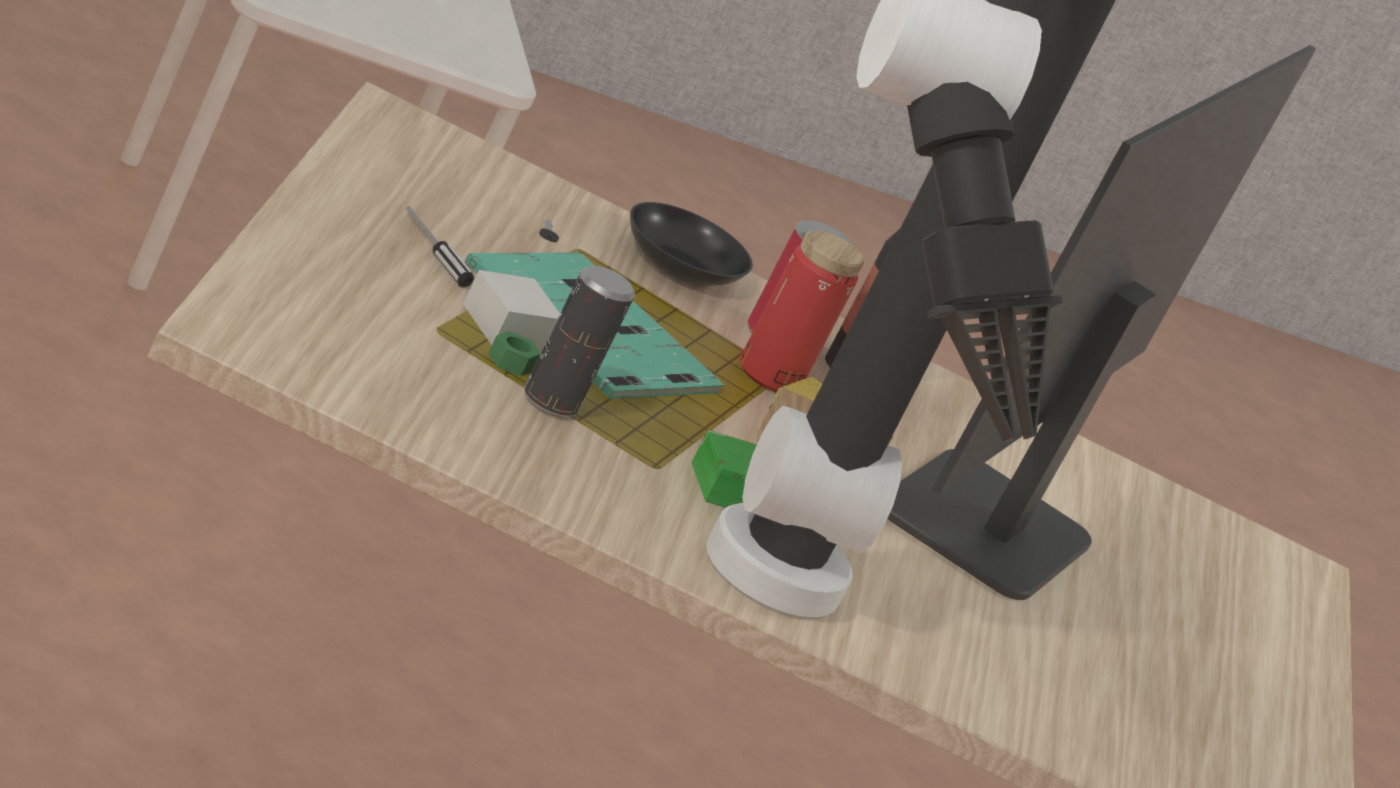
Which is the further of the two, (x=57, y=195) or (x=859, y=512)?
(x=57, y=195)

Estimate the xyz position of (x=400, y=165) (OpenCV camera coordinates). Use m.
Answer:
(-0.296, -0.226, 3.512)

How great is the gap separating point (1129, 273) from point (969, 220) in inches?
26.23

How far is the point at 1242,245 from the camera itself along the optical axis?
6663 mm

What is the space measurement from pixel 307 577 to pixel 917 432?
1180 millimetres

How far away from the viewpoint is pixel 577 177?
232.71 inches

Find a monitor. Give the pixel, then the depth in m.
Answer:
(1092, 332), 3.270 m

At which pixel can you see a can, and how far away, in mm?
[579,341], 3145 mm

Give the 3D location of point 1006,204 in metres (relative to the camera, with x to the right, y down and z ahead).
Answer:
(0.227, -0.140, 2.633)

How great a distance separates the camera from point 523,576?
467.3 centimetres

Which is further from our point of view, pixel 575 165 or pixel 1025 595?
pixel 575 165

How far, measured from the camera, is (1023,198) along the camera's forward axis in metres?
6.534

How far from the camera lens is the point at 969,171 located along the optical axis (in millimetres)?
2628

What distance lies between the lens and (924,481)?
3.388 m

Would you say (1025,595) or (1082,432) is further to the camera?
(1082,432)

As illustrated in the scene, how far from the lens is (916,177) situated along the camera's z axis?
6.475m

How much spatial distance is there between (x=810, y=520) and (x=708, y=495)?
0.164 metres

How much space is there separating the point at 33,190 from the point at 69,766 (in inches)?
53.33

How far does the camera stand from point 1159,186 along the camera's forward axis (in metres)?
3.143
